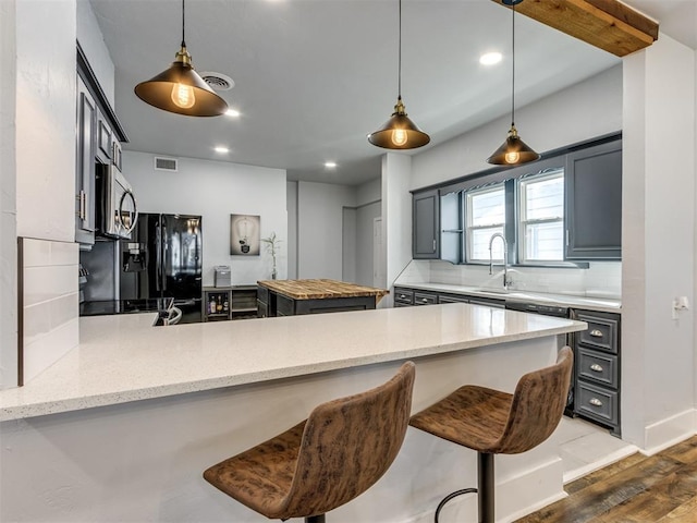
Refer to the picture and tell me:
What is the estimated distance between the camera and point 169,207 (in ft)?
18.5

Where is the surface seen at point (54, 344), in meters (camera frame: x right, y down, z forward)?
(-0.86, 0.24, 1.08)

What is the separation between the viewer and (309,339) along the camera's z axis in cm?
145

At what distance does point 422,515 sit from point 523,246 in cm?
316

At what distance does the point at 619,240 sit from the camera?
9.17 feet

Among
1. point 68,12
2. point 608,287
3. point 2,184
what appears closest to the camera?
point 2,184

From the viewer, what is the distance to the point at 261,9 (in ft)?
7.59

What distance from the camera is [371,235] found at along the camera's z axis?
7.42 metres

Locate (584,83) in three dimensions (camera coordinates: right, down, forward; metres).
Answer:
(2.08, -1.57, 3.25)

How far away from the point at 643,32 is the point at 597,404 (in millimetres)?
2522

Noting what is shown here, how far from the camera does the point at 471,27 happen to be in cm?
247

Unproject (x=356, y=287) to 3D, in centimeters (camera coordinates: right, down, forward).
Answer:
(9, 27, 393)

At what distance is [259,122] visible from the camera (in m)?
4.24

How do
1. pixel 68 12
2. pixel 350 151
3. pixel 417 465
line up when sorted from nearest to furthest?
pixel 68 12, pixel 417 465, pixel 350 151

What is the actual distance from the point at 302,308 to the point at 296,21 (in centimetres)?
212

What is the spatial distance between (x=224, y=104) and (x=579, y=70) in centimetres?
296

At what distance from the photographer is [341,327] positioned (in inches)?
66.7

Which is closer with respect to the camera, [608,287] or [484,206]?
[608,287]

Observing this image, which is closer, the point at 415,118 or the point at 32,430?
the point at 32,430

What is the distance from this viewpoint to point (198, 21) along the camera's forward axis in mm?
2420

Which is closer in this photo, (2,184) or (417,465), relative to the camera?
(2,184)

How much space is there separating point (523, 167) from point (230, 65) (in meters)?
2.90

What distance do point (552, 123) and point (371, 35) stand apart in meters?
2.03
